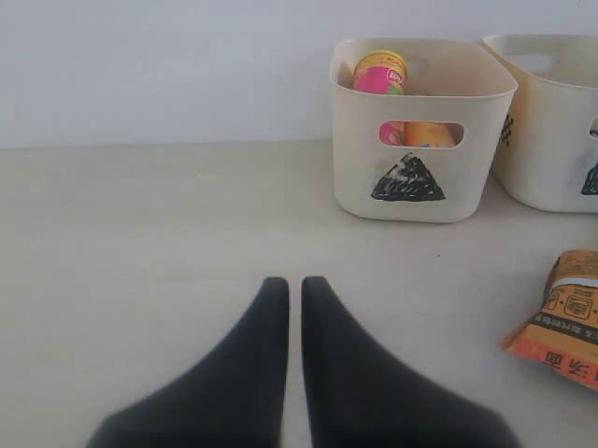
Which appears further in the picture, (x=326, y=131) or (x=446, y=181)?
(x=326, y=131)

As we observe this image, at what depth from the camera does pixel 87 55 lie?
61.5 centimetres

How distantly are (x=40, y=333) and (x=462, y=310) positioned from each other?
347mm

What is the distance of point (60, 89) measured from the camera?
0.64 metres

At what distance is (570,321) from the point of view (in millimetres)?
321

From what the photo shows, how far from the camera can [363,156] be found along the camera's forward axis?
1.499 ft

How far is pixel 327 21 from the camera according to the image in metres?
0.60

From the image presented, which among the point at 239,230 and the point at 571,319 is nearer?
the point at 571,319

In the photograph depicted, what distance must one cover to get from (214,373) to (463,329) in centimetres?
34.3

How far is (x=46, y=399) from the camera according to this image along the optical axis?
0.32 m

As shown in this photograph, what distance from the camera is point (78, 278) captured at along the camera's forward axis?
1.416 feet

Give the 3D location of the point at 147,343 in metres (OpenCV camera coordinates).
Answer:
(-0.118, 0.110, 0.365)

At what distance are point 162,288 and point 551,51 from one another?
587 mm

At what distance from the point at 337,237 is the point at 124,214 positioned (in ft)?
0.80

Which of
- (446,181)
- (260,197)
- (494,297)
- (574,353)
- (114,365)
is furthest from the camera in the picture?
(260,197)

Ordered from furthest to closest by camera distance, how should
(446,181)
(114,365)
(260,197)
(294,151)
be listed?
(294,151)
(260,197)
(446,181)
(114,365)

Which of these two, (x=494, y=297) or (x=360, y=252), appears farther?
(x=360, y=252)

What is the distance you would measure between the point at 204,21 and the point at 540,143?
42.5cm

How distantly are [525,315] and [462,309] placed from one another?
50 millimetres

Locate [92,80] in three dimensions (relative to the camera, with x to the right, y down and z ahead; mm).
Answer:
(-278, -167, 633)

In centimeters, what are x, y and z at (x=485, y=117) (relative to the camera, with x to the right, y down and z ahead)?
(16.7, -7.6, 41.2)

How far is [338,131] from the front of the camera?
0.46 m

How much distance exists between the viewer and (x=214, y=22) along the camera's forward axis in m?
0.60
